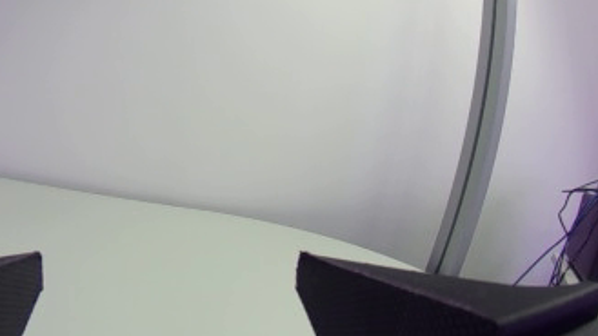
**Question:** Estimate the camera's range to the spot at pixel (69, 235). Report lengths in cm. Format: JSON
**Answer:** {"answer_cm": 51.3}

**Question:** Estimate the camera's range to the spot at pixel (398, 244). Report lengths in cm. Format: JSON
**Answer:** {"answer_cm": 97.8}

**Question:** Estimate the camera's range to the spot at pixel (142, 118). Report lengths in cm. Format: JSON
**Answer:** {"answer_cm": 72.3}

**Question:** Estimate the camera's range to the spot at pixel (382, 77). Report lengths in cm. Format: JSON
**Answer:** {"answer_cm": 85.4}

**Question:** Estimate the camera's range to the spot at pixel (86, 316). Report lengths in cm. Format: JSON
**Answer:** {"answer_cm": 34.9}

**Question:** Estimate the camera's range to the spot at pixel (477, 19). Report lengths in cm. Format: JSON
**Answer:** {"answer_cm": 90.3}

